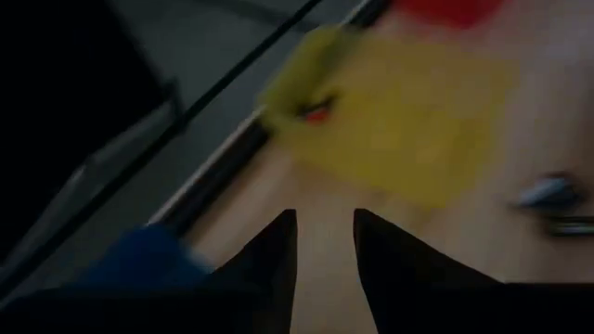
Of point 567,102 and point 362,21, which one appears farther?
point 362,21

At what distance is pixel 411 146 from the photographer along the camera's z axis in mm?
287

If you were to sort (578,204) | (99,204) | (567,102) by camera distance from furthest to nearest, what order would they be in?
1. (99,204)
2. (567,102)
3. (578,204)

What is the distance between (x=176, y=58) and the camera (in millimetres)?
1874

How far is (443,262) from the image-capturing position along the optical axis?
0.217ft

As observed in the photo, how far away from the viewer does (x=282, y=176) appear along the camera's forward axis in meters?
0.29

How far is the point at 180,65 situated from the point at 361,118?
1.81 metres

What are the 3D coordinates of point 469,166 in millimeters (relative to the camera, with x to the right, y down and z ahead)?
(152, -3, 267)

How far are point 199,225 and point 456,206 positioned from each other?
0.22m

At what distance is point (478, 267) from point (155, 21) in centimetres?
254.3

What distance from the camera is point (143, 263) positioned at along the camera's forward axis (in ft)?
0.71

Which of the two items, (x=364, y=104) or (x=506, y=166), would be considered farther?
(x=364, y=104)

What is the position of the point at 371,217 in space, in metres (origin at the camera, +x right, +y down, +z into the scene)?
(0.023, 0.015, 0.096)

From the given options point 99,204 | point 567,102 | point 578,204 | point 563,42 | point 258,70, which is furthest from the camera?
point 258,70

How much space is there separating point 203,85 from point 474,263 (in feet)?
5.62

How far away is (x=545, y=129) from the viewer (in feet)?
0.91

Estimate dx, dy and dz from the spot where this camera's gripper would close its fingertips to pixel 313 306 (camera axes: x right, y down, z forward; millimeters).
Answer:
(0, 83, 114)

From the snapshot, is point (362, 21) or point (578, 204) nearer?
point (578, 204)

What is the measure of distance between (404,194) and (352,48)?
0.520 feet

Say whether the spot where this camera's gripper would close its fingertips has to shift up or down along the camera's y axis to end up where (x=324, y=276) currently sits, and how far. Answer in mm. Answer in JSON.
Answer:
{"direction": "down", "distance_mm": 64}

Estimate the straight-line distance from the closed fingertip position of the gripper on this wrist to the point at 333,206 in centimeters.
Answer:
15.8

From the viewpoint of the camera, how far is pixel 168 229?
0.840ft

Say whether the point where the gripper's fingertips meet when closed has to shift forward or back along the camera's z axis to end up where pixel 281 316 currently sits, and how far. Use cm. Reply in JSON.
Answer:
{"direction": "back", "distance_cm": 4.0}

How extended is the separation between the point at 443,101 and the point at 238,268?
0.29 m

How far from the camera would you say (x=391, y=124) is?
0.30m

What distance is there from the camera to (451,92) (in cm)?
28.7

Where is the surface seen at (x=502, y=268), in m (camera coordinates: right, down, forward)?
(0.150, 0.073, 0.219)
